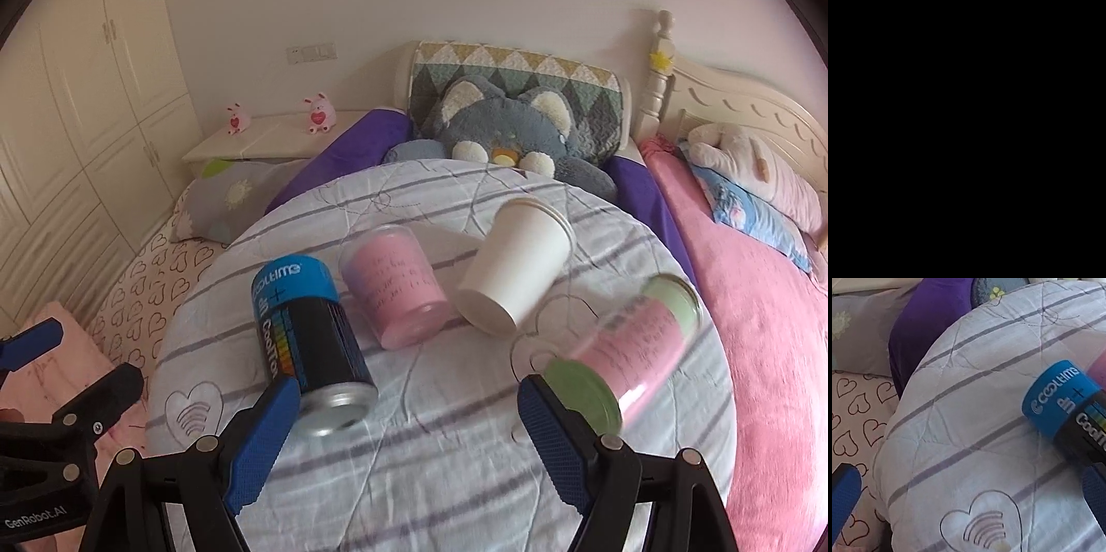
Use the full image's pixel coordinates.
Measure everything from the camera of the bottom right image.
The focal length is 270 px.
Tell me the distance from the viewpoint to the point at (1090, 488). about 10.4 centimeters
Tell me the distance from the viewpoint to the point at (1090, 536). about 18.6 centimeters
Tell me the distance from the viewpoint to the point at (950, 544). about 19.6 centimeters
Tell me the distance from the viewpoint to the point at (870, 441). about 75.6 centimeters
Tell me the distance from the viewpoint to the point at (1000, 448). about 24.0 centimeters
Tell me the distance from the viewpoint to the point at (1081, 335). about 31.6 centimeters
